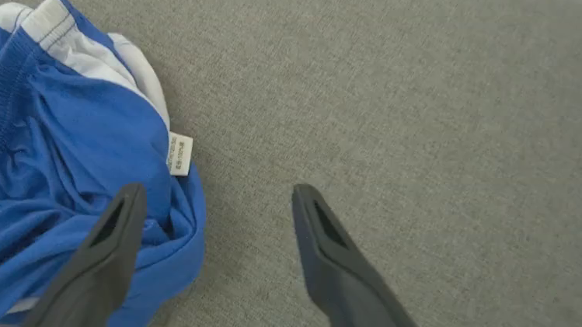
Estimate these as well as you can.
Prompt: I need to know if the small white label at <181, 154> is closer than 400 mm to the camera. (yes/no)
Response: Yes.

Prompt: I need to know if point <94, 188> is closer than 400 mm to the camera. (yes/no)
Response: Yes.

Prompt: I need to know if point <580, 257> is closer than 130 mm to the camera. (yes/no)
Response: No.

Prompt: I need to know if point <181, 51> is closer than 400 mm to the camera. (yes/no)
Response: Yes.

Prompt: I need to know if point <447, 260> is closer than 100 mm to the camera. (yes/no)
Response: No.

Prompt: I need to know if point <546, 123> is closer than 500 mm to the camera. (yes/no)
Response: Yes.

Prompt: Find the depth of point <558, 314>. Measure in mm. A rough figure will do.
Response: 248 mm.

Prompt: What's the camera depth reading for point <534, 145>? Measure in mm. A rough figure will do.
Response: 276 mm.

